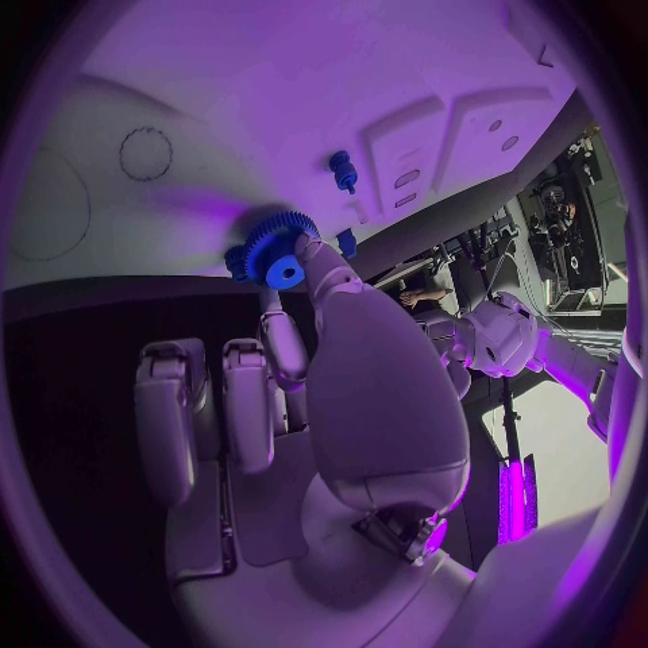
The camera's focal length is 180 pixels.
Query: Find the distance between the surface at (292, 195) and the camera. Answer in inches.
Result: 4.4
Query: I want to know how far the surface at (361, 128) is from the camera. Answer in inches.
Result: 3.0
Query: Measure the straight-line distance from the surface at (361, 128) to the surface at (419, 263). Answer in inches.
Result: 61.1
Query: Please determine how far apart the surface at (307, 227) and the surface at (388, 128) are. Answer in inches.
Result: 2.8
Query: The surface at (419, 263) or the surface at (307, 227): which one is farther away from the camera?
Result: surface at (419, 263)
